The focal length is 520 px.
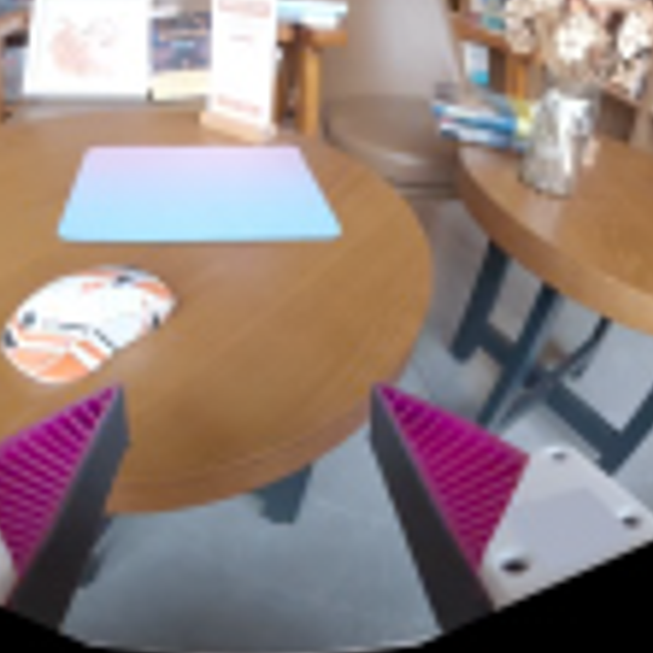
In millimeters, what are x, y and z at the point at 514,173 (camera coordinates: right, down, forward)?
(264, -194, 653)

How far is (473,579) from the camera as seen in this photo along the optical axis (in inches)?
3.14

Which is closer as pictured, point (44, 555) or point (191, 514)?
point (44, 555)

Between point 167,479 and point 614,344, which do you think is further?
point 614,344

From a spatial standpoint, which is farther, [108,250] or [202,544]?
[202,544]

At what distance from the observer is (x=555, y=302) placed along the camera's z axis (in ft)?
1.98

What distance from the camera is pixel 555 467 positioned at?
0.11m

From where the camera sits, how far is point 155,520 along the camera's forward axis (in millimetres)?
729

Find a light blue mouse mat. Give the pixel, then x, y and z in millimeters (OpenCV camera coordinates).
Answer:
[208,197], at (-116, -126, 489)

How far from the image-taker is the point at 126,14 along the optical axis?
36.45 inches

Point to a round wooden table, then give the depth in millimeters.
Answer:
[273,308], 382 millimeters

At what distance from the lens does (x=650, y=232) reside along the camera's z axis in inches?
22.46

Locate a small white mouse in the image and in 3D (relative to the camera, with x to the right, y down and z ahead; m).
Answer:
[91,314], at (-0.150, -0.002, 0.309)

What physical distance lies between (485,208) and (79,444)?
0.57 m

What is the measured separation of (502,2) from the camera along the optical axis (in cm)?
255.3

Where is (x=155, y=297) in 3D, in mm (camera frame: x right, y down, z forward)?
(-118, -18, 346)

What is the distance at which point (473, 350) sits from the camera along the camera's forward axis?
108.8cm

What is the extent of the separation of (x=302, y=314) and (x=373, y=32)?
1.08 m

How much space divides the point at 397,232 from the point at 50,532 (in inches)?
17.52

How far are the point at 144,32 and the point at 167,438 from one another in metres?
1.02
